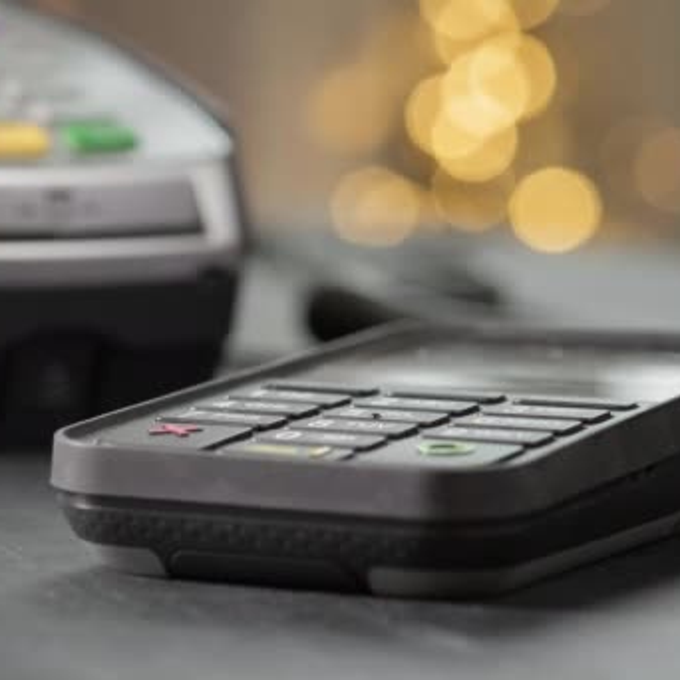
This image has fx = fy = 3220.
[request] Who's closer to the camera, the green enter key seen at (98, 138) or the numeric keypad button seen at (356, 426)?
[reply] The numeric keypad button.
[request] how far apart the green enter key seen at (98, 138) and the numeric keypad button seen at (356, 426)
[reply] Approximately 154 mm.
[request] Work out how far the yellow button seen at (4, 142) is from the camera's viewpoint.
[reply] Approximately 640 mm.
